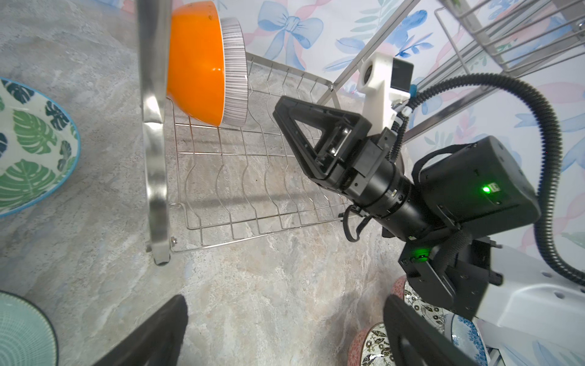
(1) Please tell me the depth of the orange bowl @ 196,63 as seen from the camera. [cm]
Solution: 19.2
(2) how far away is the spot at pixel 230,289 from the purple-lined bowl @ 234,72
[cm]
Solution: 23.9
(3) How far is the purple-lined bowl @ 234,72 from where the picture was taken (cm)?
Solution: 21.1
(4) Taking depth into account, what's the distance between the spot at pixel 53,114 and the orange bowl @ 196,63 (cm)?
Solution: 14.1
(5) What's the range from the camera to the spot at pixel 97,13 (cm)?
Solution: 29.5
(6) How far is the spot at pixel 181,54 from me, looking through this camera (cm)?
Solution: 19.1
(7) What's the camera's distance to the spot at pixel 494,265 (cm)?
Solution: 19.1
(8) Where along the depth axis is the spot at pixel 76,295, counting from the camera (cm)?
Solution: 19.3
